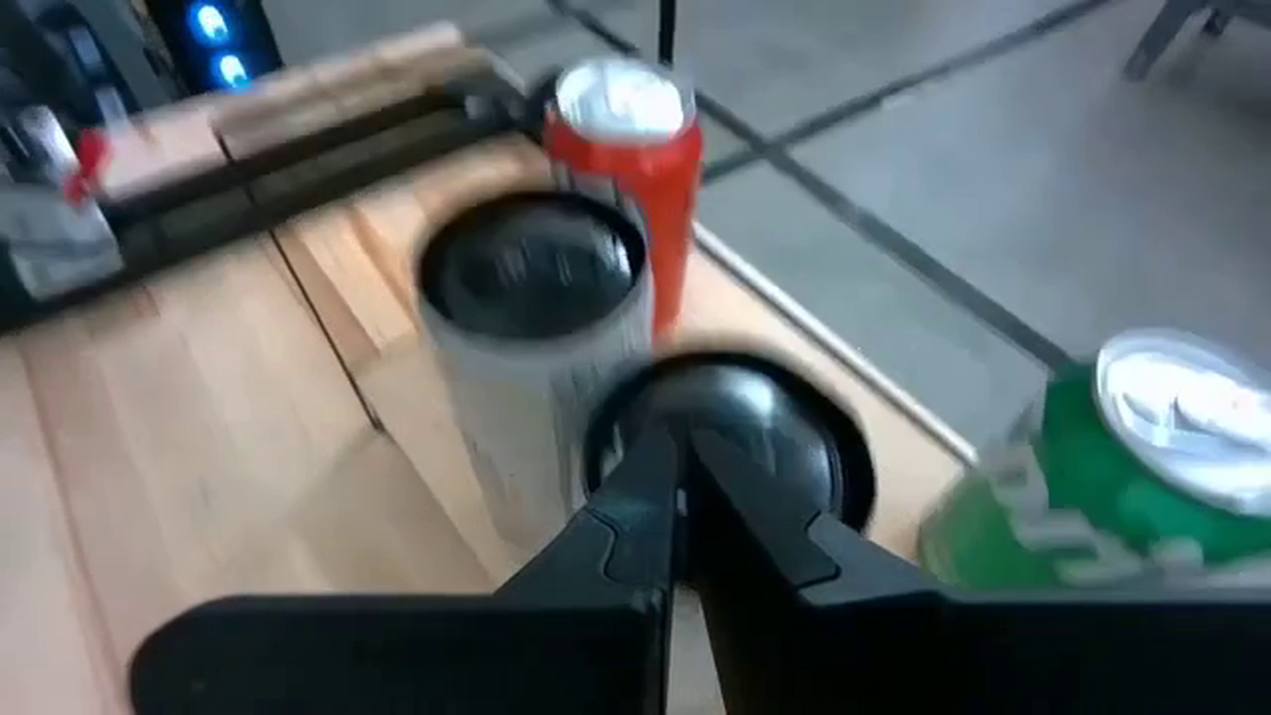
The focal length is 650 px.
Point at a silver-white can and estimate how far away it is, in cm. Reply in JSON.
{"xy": [531, 269], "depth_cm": 14.9}
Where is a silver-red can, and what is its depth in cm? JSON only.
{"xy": [620, 122], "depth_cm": 24.2}
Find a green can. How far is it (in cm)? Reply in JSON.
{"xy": [1119, 495], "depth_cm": 16.6}
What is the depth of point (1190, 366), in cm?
17.3
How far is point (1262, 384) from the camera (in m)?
0.167
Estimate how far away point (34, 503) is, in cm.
31.8
